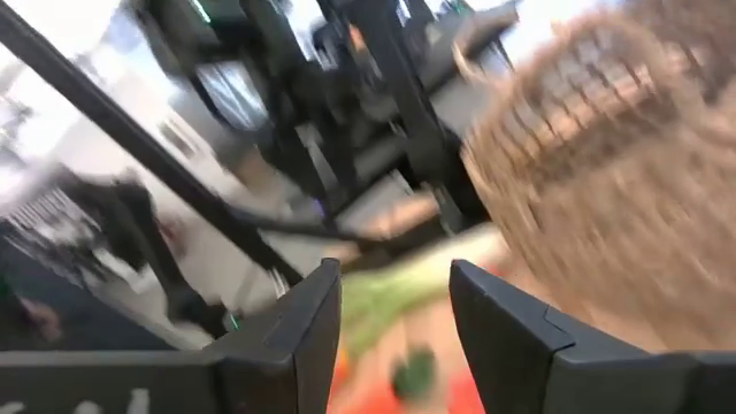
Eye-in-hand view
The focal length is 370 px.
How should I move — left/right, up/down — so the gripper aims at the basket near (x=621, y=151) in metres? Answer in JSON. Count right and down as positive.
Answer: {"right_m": 0.152, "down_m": -0.008}
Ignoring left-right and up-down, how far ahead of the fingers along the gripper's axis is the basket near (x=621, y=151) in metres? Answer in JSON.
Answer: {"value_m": 0.136}
